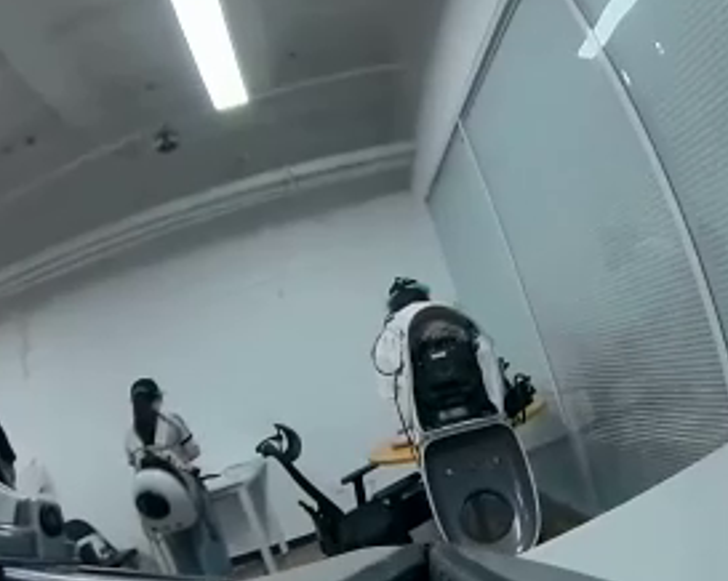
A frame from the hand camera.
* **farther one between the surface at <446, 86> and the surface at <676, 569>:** The surface at <446, 86>
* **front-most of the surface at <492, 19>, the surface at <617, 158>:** The surface at <617, 158>
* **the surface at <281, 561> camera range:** 2.68 m
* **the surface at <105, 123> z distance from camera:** 3.09 m
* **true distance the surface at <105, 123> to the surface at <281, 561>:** 3.74 m
